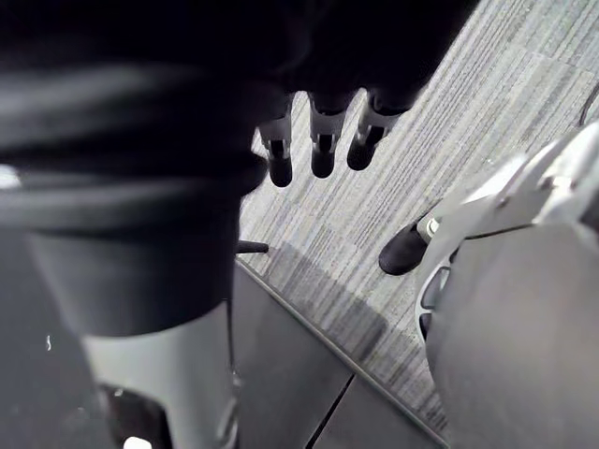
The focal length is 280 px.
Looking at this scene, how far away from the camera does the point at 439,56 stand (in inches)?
3.14

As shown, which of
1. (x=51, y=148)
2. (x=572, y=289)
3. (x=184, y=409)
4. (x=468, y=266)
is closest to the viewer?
(x=51, y=148)

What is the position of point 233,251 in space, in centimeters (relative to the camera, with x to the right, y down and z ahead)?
(-1.4, 0.4, 6.9)

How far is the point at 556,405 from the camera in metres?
0.084

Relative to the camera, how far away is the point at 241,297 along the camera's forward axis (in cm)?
38.2

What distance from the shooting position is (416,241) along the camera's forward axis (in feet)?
1.782

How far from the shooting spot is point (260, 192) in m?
0.749

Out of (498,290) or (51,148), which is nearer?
(51,148)

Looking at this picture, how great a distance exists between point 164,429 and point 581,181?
0.563 feet

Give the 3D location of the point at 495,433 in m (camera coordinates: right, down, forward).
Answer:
(0.072, 0.071, 0.100)

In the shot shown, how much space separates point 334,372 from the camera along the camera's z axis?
0.349m

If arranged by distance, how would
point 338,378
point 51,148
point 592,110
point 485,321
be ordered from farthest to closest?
point 592,110 → point 338,378 → point 485,321 → point 51,148

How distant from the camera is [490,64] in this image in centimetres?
51.5

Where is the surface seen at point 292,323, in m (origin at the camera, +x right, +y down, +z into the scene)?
(0.000, 0.124, 0.397)

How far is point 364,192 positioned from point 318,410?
45.4 centimetres

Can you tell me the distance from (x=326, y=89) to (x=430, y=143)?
22.29 inches

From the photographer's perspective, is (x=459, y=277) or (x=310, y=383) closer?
(x=459, y=277)

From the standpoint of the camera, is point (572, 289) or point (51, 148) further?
point (572, 289)

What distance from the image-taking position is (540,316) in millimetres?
101

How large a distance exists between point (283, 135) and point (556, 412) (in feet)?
0.483

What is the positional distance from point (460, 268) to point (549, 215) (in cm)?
4.8

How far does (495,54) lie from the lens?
511mm

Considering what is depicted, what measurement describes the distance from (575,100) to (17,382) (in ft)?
2.509
